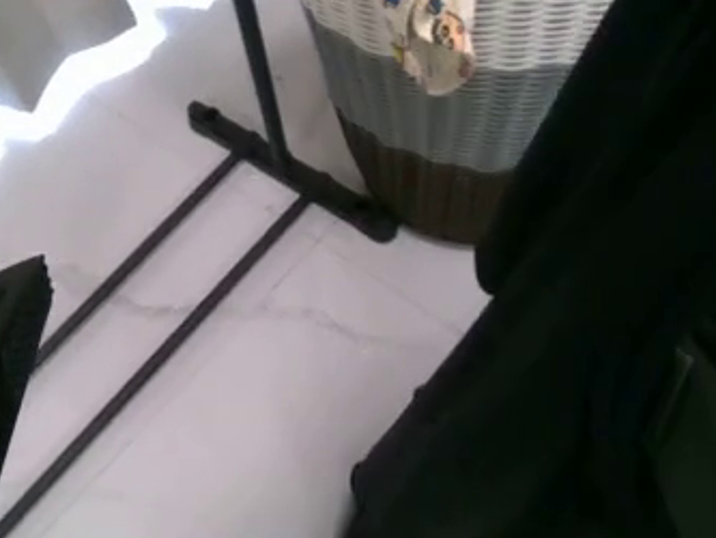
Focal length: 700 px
**Question:** What's the range from the camera to the point at x=416, y=16?
**Answer:** ~594 millimetres.

**Question:** Camera-to-point at x=130, y=50 range?
**Answer:** ~1223 millimetres.

**Question:** the point at x=345, y=207 or the point at x=385, y=48 nearer to camera
**Answer:** The point at x=385, y=48.

**Question:** Please report the distance between the lens and the point at x=379, y=308.
**Answer:** ~963 millimetres.

**Question:** Say the depth of the point at x=364, y=257.
**Answer:** ~1005 millimetres.

**Question:** Give the depth of the point at x=196, y=336 relative to the camera.
**Answer:** ~949 millimetres.

**Question:** how far apart the point at x=130, y=50 and the point at x=345, y=207
**Answer:** ~531 millimetres.

